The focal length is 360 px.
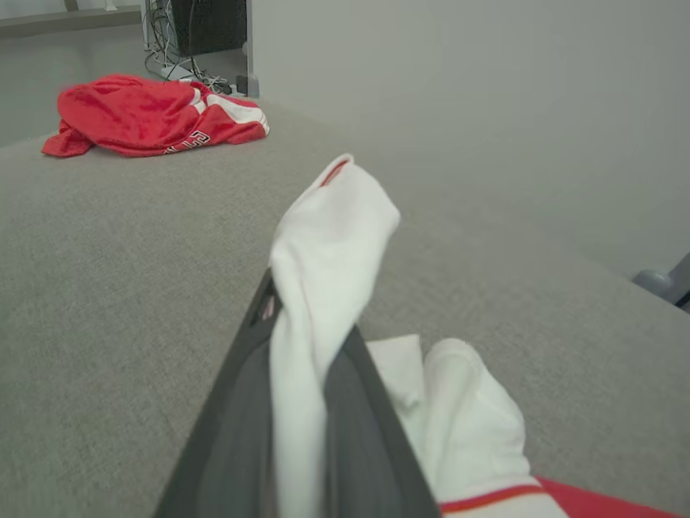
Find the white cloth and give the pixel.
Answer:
(332,237)

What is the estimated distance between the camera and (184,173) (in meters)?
0.311

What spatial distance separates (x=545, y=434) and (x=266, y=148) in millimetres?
336

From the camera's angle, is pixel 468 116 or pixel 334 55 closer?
pixel 468 116

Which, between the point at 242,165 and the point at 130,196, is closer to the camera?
the point at 130,196

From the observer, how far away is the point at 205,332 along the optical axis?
19.2 cm

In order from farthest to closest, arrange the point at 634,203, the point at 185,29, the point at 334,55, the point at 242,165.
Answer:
1. the point at 185,29
2. the point at 334,55
3. the point at 634,203
4. the point at 242,165

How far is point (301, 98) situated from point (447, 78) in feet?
1.276

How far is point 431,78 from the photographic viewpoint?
0.615m

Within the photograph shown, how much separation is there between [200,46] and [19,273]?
1884mm

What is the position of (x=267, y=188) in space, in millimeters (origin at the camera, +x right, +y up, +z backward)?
(-70, 63, -309)

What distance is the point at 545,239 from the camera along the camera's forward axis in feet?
1.066

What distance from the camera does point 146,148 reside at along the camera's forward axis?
12.86 inches

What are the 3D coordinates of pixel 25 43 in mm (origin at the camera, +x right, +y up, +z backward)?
(-2155, 1468, -2040)

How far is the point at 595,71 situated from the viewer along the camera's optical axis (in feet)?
1.538

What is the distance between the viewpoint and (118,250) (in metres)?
0.230

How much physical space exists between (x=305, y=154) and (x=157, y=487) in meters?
0.320

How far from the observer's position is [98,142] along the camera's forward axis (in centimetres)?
30.9
